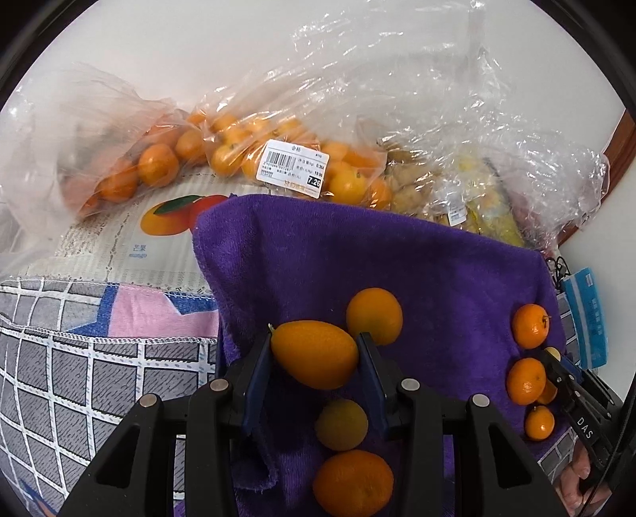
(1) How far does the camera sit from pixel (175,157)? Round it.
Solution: Approx. 17 centimeters
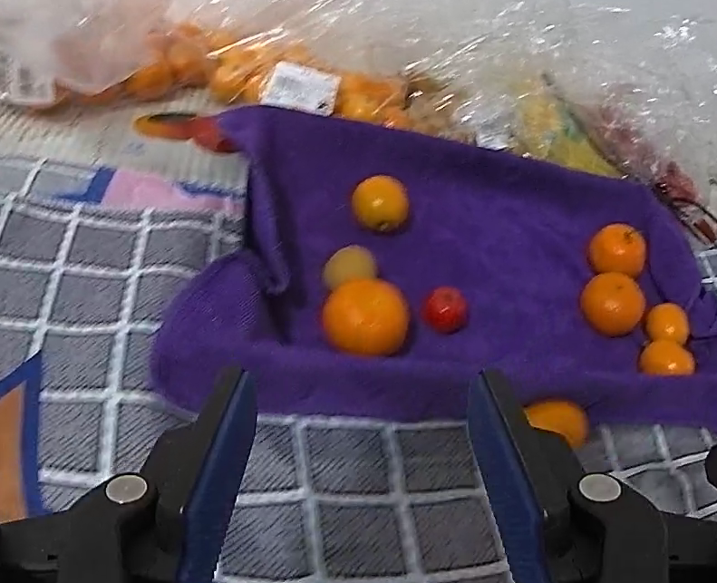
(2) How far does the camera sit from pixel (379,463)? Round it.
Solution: Approx. 24 centimeters
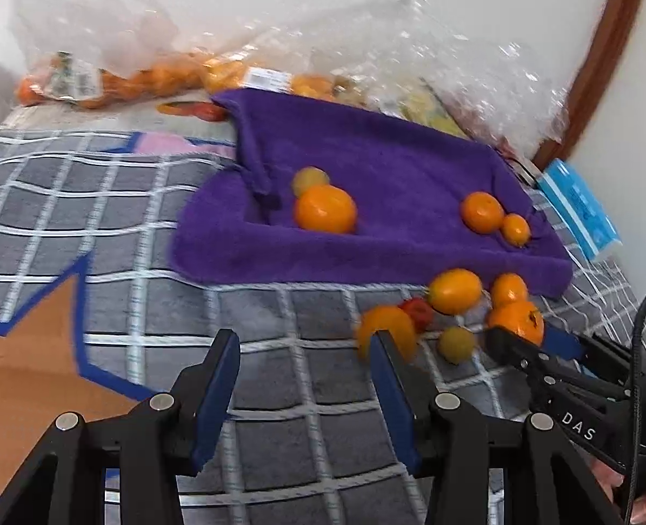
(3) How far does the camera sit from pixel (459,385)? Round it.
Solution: Approx. 18 centimeters
